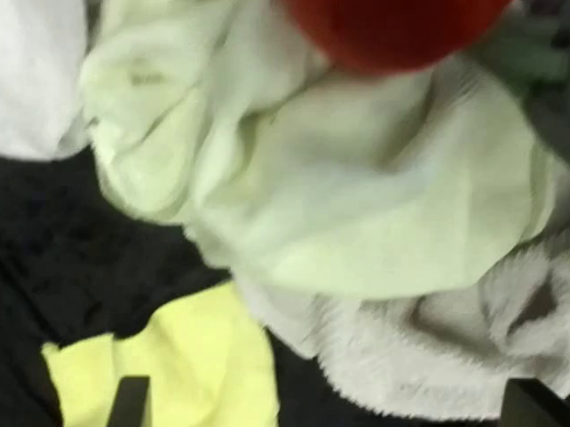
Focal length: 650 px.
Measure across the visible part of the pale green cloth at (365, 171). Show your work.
True size ≈ 20.8 cm
Edge pixels: (83, 67), (534, 234)
Apparent size = √((534 − 83)² + (234 − 67)²) = 481 px
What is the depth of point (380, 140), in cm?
24.8
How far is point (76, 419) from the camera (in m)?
0.418
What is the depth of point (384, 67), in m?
0.214
